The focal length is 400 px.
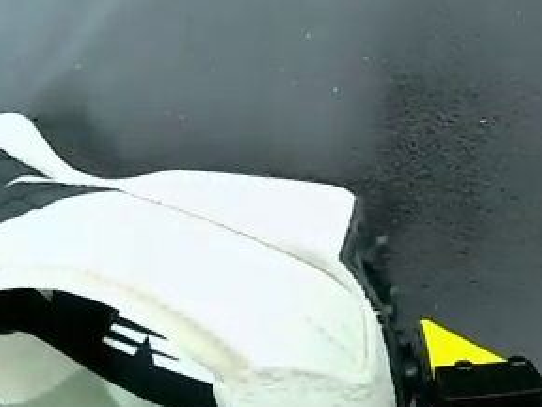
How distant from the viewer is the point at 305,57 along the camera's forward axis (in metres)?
0.159

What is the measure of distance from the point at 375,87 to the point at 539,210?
0.086 meters

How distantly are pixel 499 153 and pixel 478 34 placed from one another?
51 mm

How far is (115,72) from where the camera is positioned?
189 mm

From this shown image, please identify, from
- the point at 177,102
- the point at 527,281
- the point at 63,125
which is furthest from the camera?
the point at 63,125

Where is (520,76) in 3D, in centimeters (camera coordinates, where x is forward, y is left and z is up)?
(13.3, -10.0, 5.2)

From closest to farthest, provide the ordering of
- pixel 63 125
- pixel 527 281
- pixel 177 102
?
pixel 527 281
pixel 177 102
pixel 63 125

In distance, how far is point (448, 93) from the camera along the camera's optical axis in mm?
143

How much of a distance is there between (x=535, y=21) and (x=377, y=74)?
0.075m

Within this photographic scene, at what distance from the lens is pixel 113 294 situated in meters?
0.070

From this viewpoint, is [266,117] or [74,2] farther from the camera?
[74,2]

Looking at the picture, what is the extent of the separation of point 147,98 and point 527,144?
17.4cm

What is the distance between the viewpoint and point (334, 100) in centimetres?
15.7

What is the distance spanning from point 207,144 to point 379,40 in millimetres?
86

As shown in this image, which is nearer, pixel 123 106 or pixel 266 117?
pixel 266 117

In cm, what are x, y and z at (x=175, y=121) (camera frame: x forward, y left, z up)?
(18.0, 4.6, 3.6)

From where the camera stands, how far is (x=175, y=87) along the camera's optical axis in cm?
17.9

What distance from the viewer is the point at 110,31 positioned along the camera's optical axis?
18.9 centimetres

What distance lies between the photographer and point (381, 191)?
155 mm

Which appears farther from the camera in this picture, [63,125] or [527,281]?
[63,125]

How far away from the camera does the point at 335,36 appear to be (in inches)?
6.10

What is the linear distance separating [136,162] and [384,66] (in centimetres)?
12.4

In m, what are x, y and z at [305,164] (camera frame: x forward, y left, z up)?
(0.163, -0.014, 0.016)
